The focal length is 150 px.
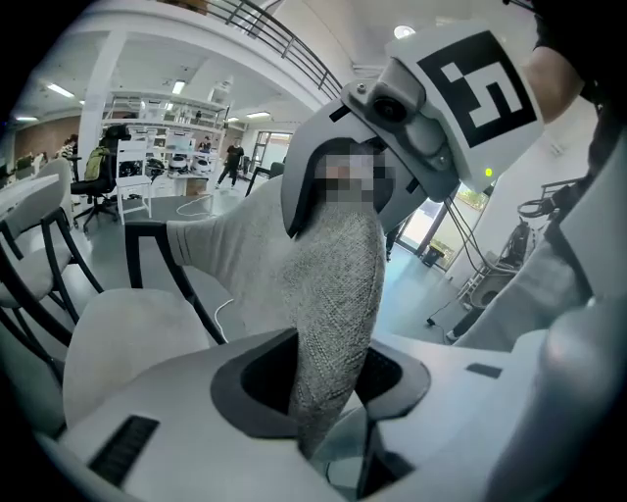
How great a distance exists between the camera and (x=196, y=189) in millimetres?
2114

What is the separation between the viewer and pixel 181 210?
5.182 feet

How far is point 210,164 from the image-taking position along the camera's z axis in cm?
203.7

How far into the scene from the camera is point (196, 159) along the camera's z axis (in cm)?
183.1

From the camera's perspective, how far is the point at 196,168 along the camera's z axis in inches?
74.39
